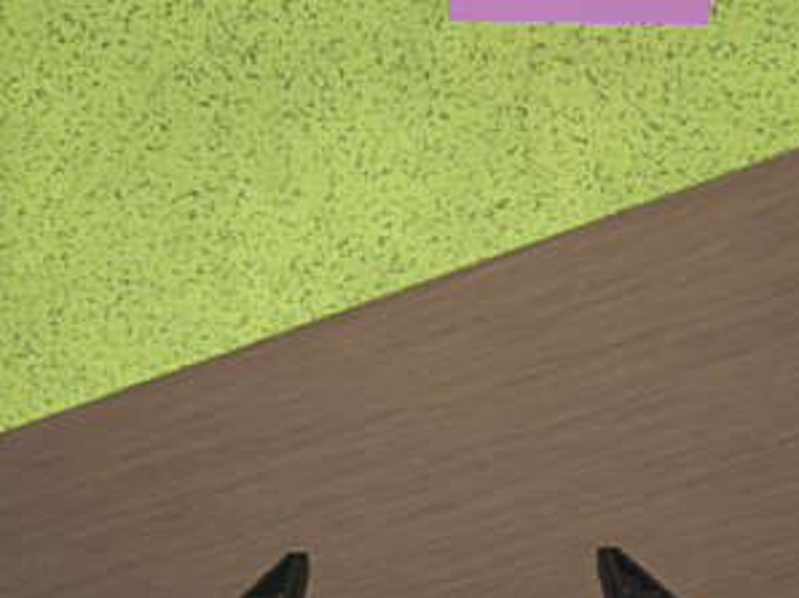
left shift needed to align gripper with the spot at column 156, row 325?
Yes.

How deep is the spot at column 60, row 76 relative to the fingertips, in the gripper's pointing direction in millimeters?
About 215 millimeters.

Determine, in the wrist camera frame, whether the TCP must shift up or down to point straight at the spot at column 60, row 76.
Needs to go up.

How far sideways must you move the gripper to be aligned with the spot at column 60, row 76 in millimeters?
Looks like 159 millimeters to the left.

